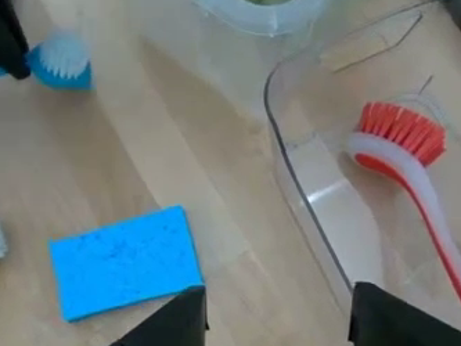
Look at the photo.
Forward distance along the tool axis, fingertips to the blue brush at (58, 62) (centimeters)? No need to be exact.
27 cm

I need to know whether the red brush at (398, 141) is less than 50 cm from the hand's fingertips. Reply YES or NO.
YES

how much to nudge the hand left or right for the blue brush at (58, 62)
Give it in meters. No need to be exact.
left by 0.14 m

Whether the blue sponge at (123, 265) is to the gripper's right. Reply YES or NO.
NO

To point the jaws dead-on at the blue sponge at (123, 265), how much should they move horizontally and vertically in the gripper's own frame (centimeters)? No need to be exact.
left by 9 cm, down by 9 cm

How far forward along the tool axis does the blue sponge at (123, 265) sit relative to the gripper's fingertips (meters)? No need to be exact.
0.20 m

